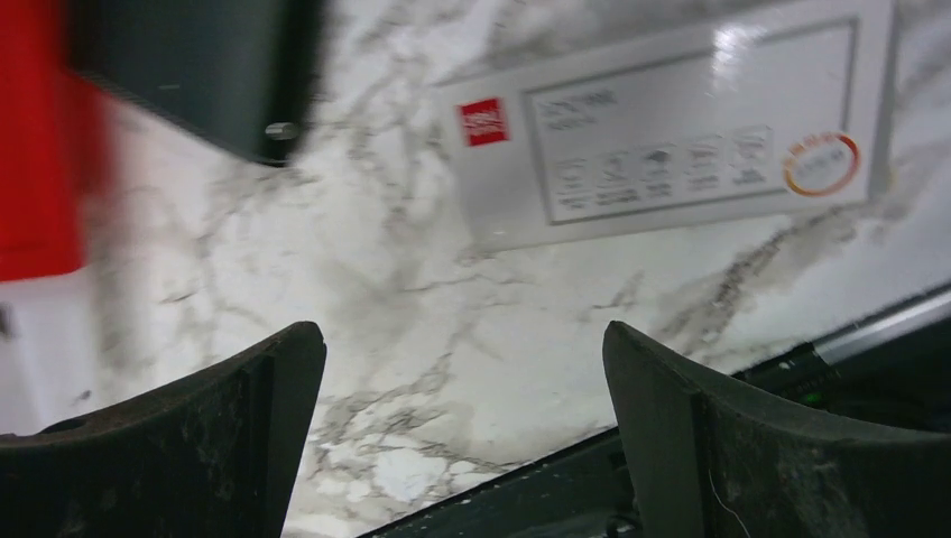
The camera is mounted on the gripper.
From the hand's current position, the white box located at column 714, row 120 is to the right.
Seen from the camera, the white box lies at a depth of 16 cm.
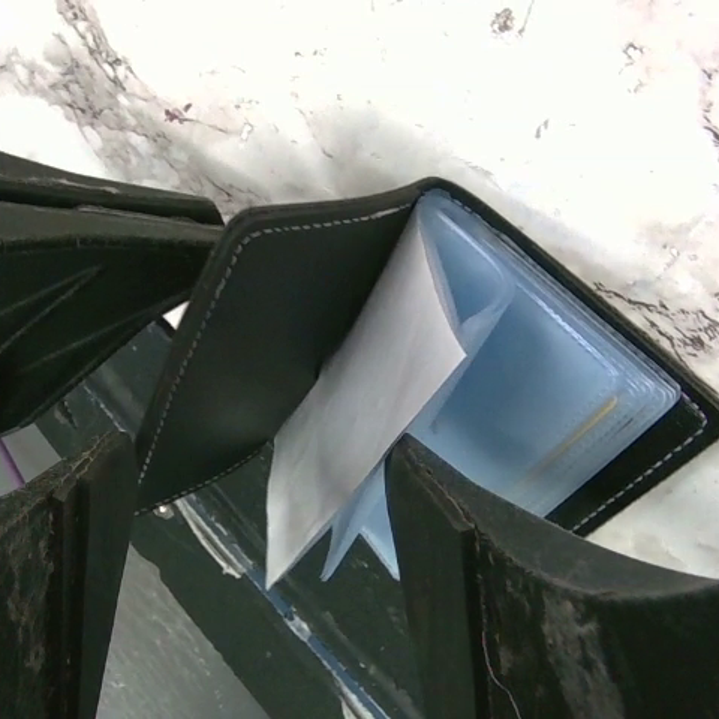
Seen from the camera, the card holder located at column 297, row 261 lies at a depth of 14 cm.
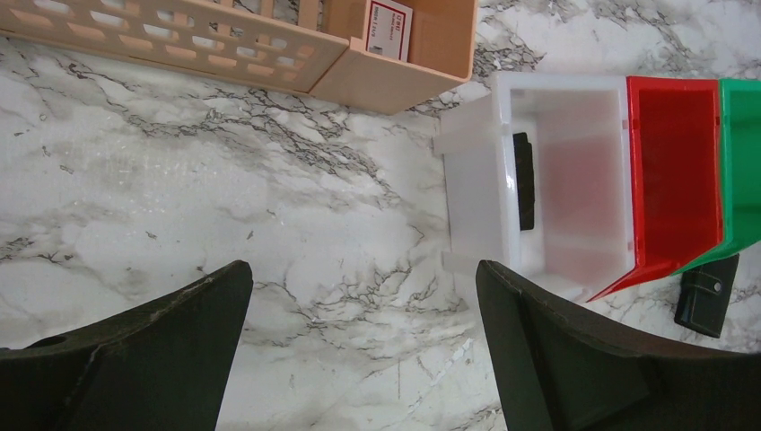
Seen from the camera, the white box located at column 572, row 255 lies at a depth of 32 cm.
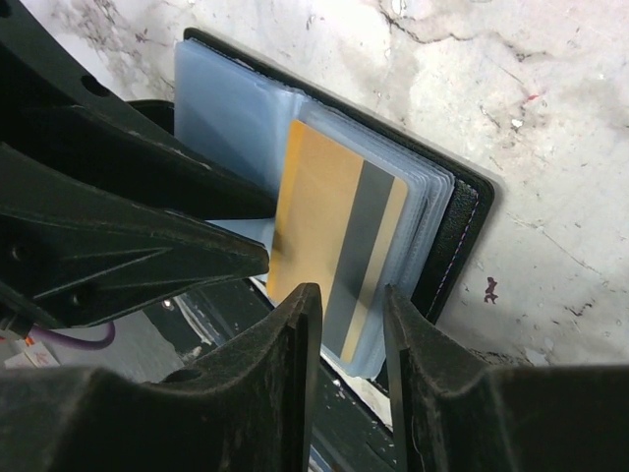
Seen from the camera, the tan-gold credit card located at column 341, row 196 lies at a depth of 15 cm.
